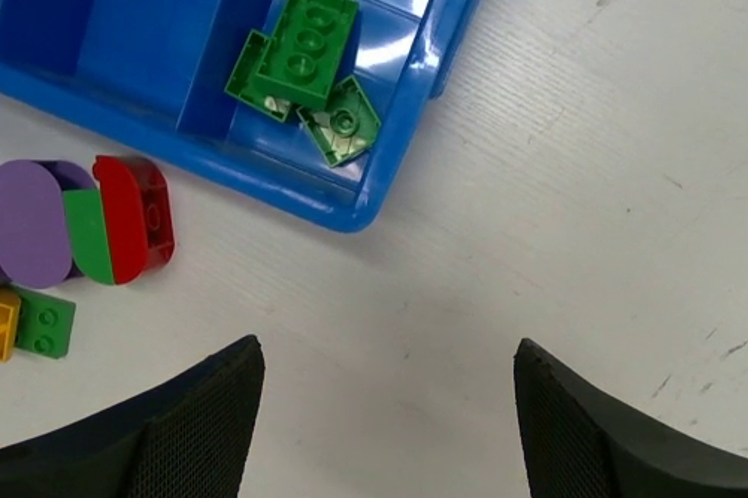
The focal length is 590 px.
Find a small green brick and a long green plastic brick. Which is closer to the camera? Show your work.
Small green brick: at (47, 318), depth ~ 31.4 cm
Long green plastic brick: at (302, 57), depth ~ 25.7 cm
Depths: 25.7 < 31.4
Answer: long green plastic brick
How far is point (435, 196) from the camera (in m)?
0.30
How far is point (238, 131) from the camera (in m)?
0.29
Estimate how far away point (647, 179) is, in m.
0.30
